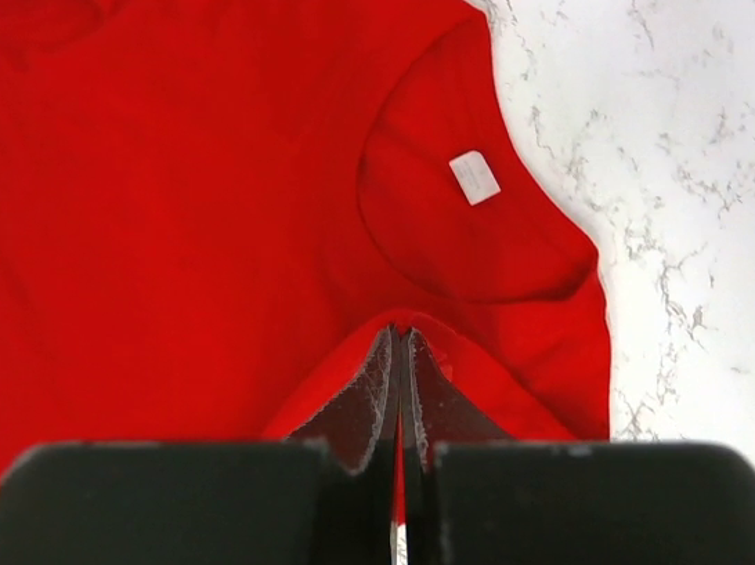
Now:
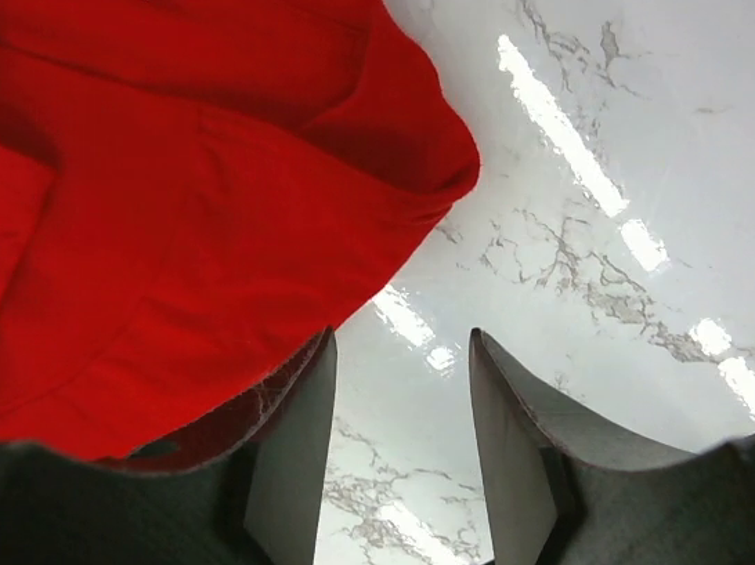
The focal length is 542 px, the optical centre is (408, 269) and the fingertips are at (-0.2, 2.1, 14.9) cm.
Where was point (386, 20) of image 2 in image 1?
[596, 270]
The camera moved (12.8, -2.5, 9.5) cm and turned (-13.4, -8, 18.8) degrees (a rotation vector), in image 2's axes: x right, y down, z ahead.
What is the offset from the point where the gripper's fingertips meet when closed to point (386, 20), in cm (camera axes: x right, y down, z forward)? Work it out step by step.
In image 1: (596, 270)
Lens distortion: small
Corrected for the turn = (596, 270) rotated by (13.4, 8, -18.8) degrees = (662, 58)
Disparity in x = 662 − 386 = 276 px
Pixels from centre = 662 − 408 = 254 px
Depth = (focal length × move right − pixels from centre × move ahead) / disparity = (542 × 12.8 − 254 × 9.5) / 276 = (6937.6 − 2413) / 276 = 4524.6 / 276 = 16.4 cm
Right of the camera = (x − centre x) × depth / focal length = (386 − 408) × 16.4 / 542 = -0.7 cm
Down from the camera = (y − centre y) × depth / focal length = (20 − 269) × 16.4 / 542 = -7.5 cm
Offset = (right, down, depth) − fingertips = (-0.7, -7.5, 16.4) − (-0.2, 2.1, 14.9) = (-0.5, -9.6, 1.5) cm
Between the fingers? no
